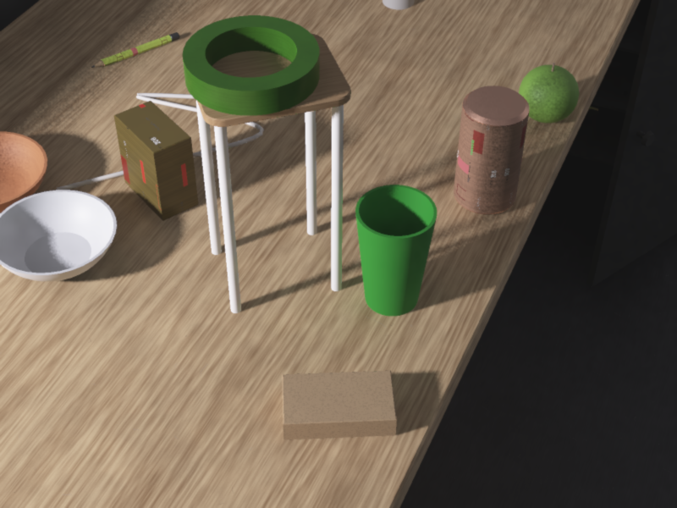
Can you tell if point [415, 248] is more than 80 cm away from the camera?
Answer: Yep.
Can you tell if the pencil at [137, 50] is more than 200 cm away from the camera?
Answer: Nope.
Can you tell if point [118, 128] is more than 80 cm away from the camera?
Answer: Yep.
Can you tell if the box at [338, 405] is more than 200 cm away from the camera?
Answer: Nope.
